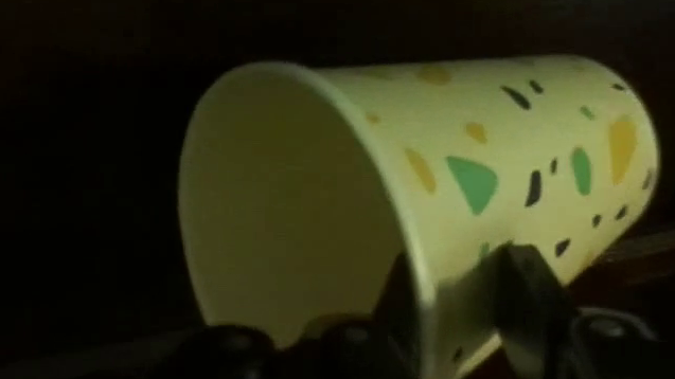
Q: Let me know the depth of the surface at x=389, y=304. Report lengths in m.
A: 0.149 m, roughly.
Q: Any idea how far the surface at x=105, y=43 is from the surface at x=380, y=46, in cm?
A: Roughly 7.4 cm in a straight line.
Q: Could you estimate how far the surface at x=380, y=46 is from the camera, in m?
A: Looks like 0.218 m.
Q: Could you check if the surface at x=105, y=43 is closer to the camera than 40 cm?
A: Yes
